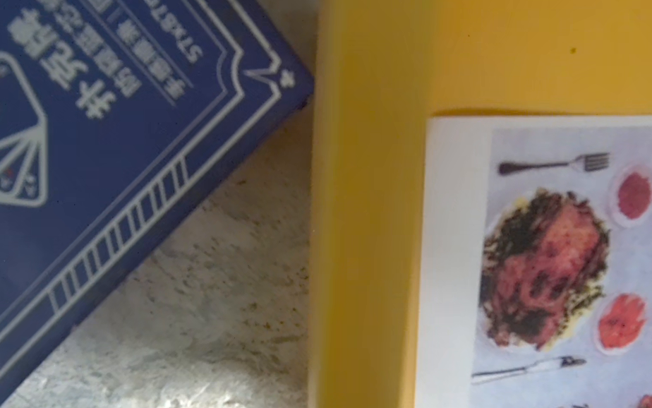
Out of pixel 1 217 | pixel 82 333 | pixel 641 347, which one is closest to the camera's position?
pixel 1 217

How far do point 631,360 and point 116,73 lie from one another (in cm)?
15.0

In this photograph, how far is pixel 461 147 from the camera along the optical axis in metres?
0.11

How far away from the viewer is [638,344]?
13.3 cm

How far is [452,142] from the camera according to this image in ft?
0.37

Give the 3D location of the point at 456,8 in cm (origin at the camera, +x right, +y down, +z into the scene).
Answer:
(2.8, -3.8, 10.8)

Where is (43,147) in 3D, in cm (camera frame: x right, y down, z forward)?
(-5.0, -0.9, 8.9)

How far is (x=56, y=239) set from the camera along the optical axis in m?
0.09

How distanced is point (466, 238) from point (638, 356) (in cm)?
7.0

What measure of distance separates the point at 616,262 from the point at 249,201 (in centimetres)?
10.0

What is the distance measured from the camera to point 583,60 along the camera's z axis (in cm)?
11.7

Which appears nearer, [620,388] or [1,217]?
[1,217]

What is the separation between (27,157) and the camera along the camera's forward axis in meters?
0.09

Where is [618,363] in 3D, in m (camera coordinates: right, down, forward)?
(0.087, 0.044, 0.133)

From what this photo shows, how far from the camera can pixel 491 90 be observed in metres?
0.11

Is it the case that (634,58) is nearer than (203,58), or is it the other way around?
(203,58)

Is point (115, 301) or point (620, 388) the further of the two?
point (620, 388)

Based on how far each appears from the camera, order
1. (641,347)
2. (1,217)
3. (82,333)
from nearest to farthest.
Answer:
(1,217) → (82,333) → (641,347)

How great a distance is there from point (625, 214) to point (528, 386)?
0.05m

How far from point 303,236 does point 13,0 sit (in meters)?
0.07

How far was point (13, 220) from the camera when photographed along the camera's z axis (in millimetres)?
89

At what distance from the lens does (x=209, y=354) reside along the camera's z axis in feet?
0.38
